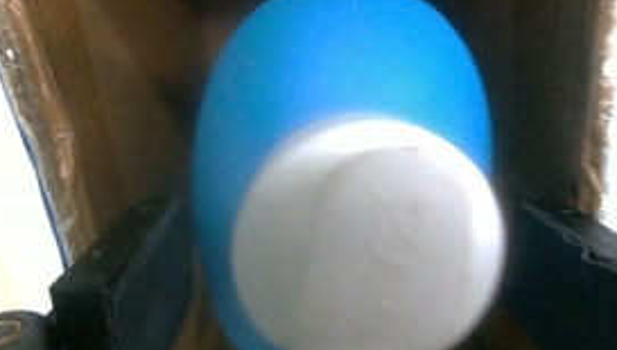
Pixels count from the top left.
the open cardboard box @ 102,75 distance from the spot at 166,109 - 47 mm
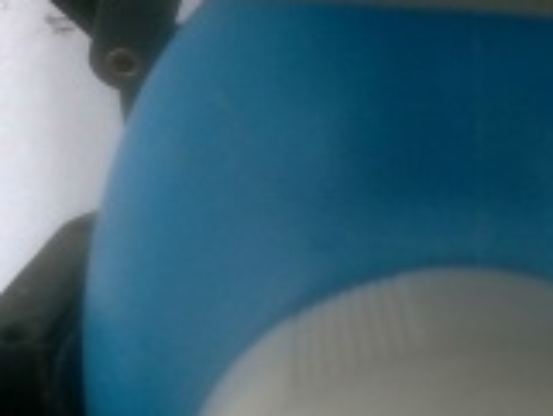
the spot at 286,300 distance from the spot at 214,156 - 18 mm
